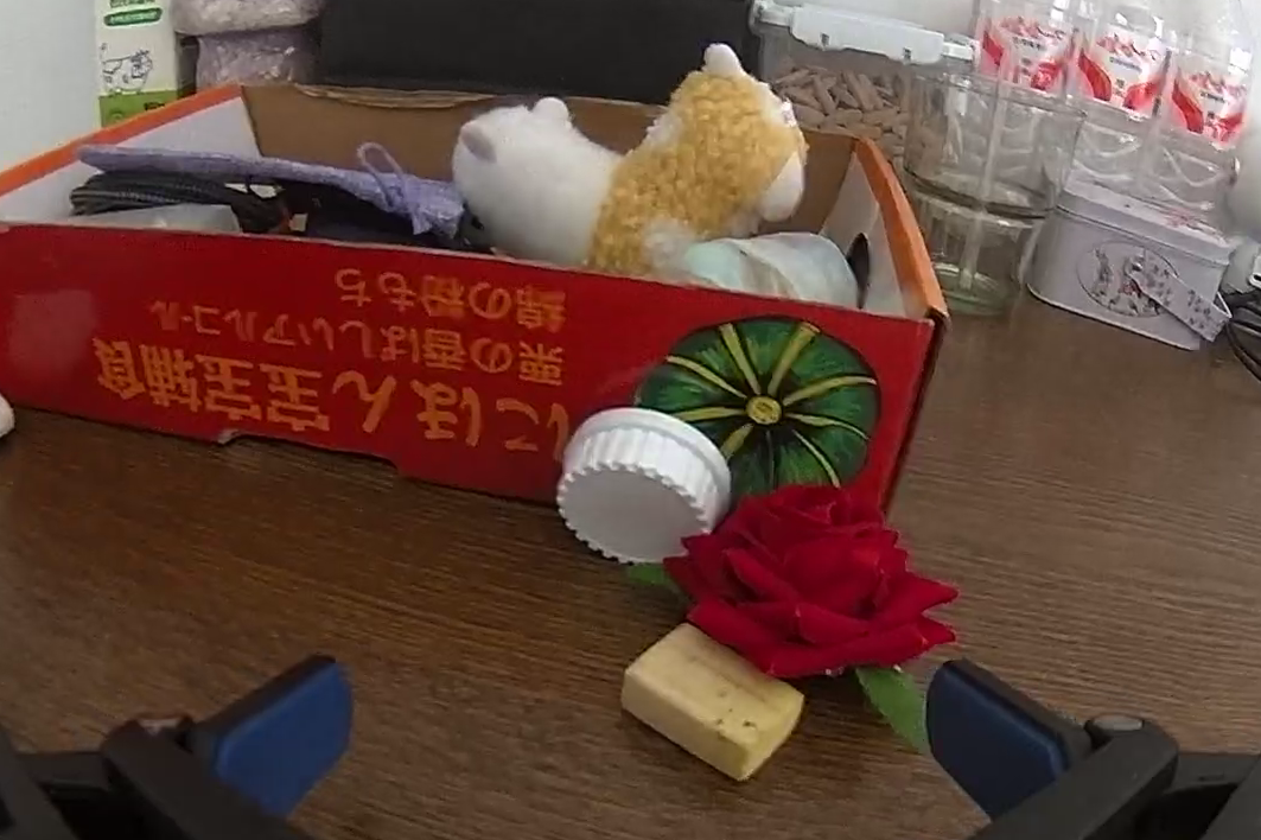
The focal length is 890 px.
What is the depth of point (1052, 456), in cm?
29.3
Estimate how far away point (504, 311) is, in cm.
20.7
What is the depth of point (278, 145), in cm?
42.4
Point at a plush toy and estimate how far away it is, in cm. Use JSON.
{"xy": [721, 165], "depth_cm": 29.3}
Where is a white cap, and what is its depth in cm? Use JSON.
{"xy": [642, 481], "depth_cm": 20.2}
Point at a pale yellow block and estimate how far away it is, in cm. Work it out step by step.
Position in the image: (695, 689)
Endpoints: (638, 657), (781, 743)
Span in the image = √((781 - 638)² + (743 - 657)²) = 167 px
Physical span ≈ 3.4 cm
Distance = focal length · physical span / span in the image = 890 · 3.4 / 167 = 18.1 cm
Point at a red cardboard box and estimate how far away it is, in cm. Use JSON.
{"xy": [458, 368], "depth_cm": 21.8}
